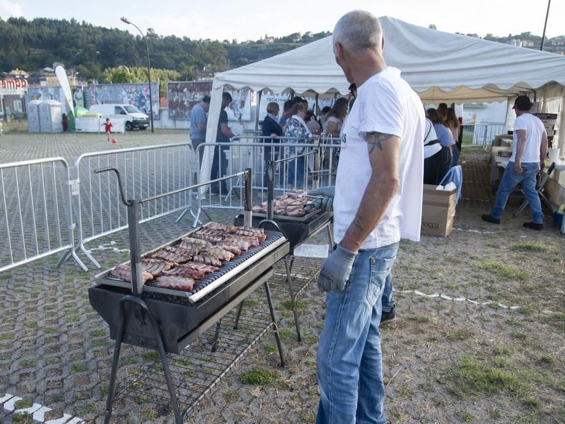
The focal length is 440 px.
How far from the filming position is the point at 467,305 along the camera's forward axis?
14.8 ft

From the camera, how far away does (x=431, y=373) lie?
3.30 m

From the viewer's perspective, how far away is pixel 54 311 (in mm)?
4164

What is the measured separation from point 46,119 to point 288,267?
108 ft

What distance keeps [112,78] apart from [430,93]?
5973cm

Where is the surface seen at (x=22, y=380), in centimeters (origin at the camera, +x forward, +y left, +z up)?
(309, 183, -118)

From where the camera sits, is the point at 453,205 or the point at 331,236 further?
the point at 453,205

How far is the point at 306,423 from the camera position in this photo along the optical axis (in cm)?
275

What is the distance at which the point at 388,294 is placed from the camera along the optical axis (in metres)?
3.93

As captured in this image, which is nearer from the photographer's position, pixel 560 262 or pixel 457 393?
pixel 457 393

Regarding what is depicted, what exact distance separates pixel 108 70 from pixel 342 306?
77.9 meters

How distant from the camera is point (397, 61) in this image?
7.59m

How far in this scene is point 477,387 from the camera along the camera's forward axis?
3.13m

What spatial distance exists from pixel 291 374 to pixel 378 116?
2189 millimetres

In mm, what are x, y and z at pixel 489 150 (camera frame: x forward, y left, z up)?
(21260, -10042, 2966)

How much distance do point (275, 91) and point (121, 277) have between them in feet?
22.9

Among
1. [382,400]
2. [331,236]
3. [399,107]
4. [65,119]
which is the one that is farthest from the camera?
[65,119]

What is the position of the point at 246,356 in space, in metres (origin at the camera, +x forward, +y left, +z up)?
(3.50, 0.29, -1.15)

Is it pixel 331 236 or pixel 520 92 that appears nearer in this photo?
pixel 331 236

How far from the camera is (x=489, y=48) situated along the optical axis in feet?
23.6

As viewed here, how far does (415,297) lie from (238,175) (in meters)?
2.38

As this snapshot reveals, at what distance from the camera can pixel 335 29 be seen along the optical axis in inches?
79.6

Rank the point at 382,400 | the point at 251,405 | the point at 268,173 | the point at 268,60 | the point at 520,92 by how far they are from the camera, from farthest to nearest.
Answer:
the point at 520,92 > the point at 268,60 > the point at 268,173 > the point at 251,405 > the point at 382,400
